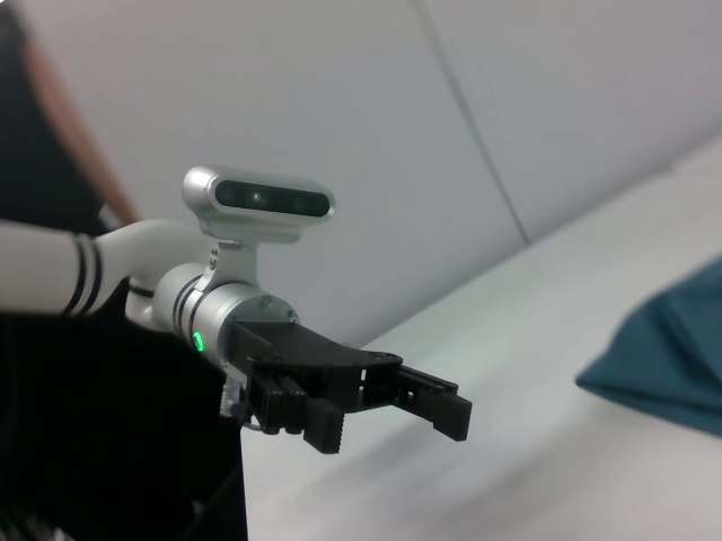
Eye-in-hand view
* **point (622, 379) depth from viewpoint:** 42 cm
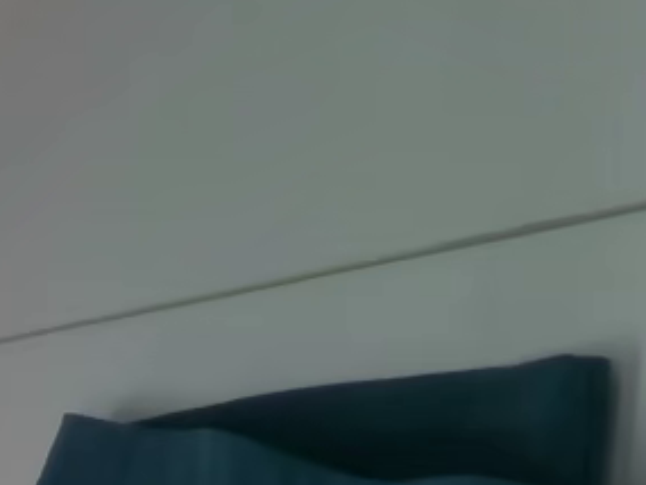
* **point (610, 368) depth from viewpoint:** 38 cm
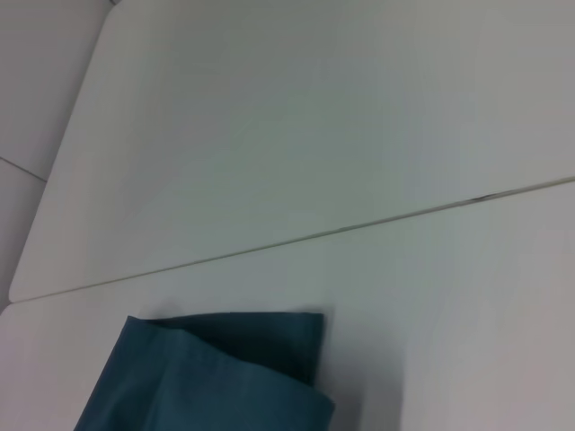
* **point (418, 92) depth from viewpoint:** 45 cm
